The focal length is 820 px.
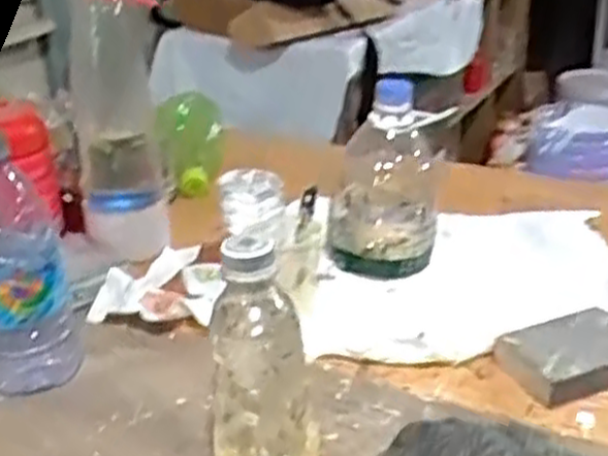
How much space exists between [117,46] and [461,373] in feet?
1.38

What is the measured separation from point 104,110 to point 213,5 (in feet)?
2.92

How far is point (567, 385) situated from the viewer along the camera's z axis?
57.6 centimetres

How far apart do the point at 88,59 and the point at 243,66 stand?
35.06 inches

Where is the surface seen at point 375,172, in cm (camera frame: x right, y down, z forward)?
(6.7, -5.2, 77.0)

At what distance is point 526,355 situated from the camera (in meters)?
0.60

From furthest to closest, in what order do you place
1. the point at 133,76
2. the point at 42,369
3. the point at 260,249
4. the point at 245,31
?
the point at 245,31 → the point at 133,76 → the point at 42,369 → the point at 260,249

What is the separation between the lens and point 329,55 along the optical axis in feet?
4.97

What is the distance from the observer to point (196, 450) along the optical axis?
0.54 metres

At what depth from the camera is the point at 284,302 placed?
0.47 m

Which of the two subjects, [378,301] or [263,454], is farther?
[378,301]

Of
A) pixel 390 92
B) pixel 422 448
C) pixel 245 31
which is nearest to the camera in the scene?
pixel 422 448

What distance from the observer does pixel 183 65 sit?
5.257 ft

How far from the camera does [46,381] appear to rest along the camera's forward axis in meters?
0.62

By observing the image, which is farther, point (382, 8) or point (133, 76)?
point (382, 8)

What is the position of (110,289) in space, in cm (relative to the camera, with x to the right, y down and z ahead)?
(-16.6, 5.3, 70.8)

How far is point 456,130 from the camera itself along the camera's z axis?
275.2cm

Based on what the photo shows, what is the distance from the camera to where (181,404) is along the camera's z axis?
586mm

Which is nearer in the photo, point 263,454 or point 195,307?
point 263,454

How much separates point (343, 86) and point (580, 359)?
102.3 cm

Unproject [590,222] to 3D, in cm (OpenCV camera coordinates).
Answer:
(28.8, -0.6, 82.0)

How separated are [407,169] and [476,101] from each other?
224.3 centimetres

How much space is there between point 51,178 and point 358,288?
1.004ft
